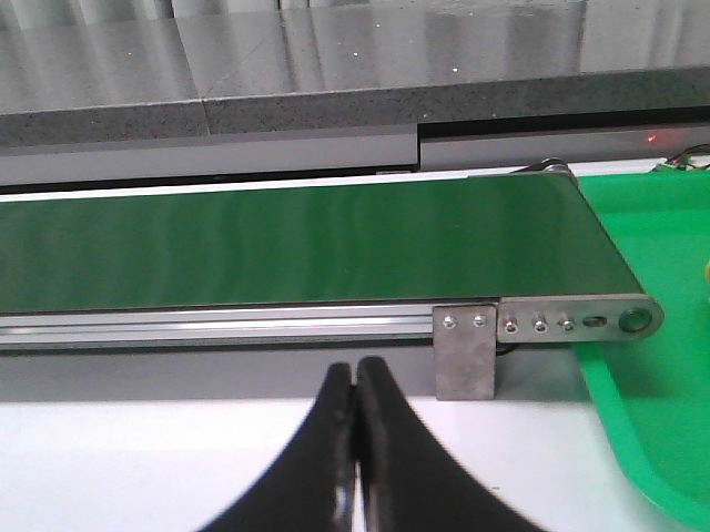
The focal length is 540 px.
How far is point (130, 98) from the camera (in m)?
0.593
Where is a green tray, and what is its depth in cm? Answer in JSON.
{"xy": [655, 411], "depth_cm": 29.9}
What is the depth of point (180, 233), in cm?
38.7
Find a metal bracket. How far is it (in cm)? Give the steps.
Position in the image: (465, 353)
Edge pixels: (434, 353), (495, 353)
Size in pixels = 495 - 434 = 61 px
Real size ≈ 3.4 cm
Distance = focal length · real size / size in pixels = 540 · 3.4 / 61 = 30.1 cm
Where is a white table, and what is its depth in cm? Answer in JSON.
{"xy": [134, 467], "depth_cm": 31.2}
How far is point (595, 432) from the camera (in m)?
0.297
